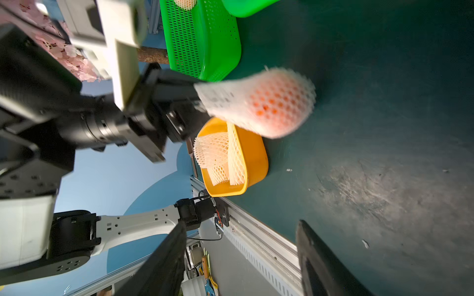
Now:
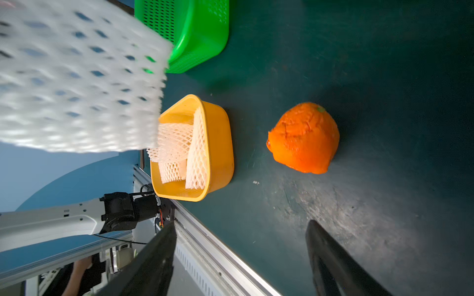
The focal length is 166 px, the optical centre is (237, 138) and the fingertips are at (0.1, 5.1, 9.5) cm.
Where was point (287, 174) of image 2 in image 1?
[314, 157]
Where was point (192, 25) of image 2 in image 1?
[210, 51]
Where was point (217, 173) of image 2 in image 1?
[252, 167]
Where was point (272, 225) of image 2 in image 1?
[310, 206]
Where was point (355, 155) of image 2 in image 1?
[371, 126]
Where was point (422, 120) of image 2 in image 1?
[429, 77]
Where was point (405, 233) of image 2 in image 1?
[437, 190]
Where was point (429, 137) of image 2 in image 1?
[440, 91]
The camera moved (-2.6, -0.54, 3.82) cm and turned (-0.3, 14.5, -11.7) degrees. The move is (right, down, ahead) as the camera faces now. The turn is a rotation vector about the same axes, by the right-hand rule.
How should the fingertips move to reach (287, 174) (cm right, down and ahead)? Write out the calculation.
In image 1: (314, 157)
Lens distortion: small
Corrected for the turn = (314, 157) rotated by (0.3, -14.5, 11.7) degrees = (263, 165)
Parallax in x = 263 - 287 = -24 px
Pixels from centre = 263 - 237 = 26 px
Depth = (focal length · move right - pixels from centre · move ahead) / parallax = (166 · (-2.6) - 26 · 3.82) / (-24) = (-431.6 - 99.32) / (-24) = -530.92 / (-24) = 22.1 cm
Right of the camera ≈ 6.6 cm
Down from the camera ≈ 4.5 cm
From the fingertips = (right, down, depth) - fingertips = (6.6, 4.5, 22.1) - (0.1, 5.1, 9.5) = (6.5, -0.6, 12.6) cm
Would the fingertips close on that exact spot? no
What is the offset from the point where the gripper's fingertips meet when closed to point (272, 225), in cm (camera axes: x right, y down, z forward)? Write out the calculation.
In image 1: (310, 206)
Lens distortion: small, but non-square pixels can throw off triangulation
Estimated depth ≈ 24.0 cm
Right of the camera ≈ 5.1 cm
Down from the camera ≈ 11.7 cm
From the fingertips = (right, down, depth) - fingertips = (5.1, 11.7, 24.0) - (0.1, 5.1, 9.5) = (5.0, 6.6, 14.5) cm
Would the fingertips close on that exact spot? no
